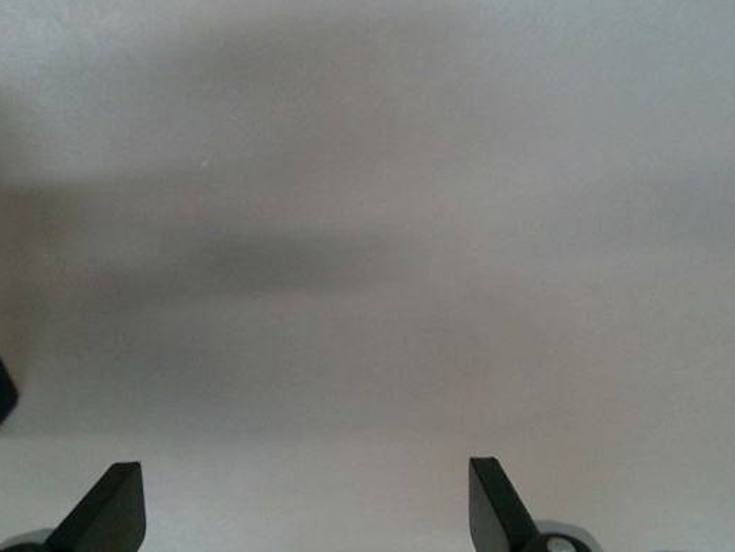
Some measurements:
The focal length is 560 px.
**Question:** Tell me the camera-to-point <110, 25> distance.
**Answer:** 28 centimeters

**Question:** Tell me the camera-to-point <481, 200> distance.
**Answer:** 30 centimeters

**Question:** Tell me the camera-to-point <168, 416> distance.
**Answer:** 40 centimeters

